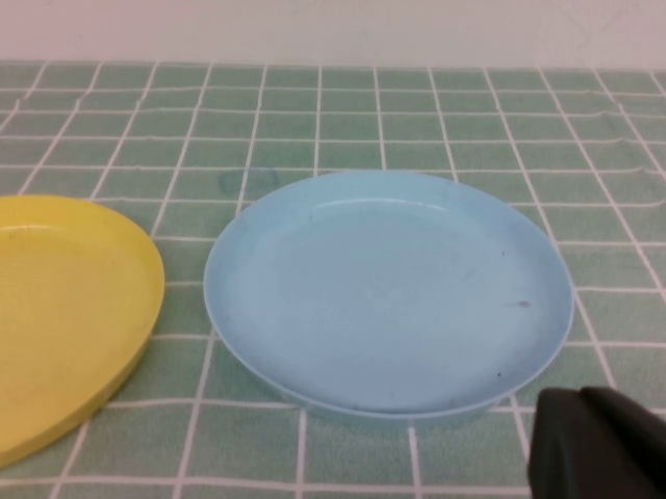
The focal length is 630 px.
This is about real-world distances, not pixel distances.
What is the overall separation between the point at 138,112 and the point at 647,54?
41.5 centimetres

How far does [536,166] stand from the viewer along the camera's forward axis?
0.43 metres

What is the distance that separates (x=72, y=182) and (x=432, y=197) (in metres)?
0.23

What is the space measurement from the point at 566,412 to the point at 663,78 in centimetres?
51.9

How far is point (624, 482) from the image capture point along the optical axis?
80 mm

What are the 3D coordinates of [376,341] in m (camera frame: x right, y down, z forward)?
(0.026, 0.043, 0.317)

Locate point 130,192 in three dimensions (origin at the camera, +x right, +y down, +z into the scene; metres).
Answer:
(-0.125, -0.041, 0.407)

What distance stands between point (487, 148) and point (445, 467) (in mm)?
255

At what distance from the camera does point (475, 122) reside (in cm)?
47.4

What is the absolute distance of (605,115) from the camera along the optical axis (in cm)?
48.2

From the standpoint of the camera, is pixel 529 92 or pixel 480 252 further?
pixel 529 92

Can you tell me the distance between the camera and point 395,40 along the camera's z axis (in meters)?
0.52

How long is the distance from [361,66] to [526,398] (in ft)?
1.11

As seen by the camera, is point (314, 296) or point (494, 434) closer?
point (494, 434)

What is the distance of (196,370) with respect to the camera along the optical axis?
0.30 metres

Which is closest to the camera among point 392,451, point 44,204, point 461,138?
point 392,451

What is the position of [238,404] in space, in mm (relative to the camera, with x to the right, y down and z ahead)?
(-39, 68, 289)

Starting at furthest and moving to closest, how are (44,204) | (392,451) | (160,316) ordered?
(44,204) → (160,316) → (392,451)

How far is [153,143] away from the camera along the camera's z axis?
449 mm

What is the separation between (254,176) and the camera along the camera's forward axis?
0.42 m

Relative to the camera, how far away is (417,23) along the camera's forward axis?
510 mm

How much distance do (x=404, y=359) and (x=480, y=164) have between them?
0.18 m

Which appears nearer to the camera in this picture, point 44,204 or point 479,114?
point 44,204
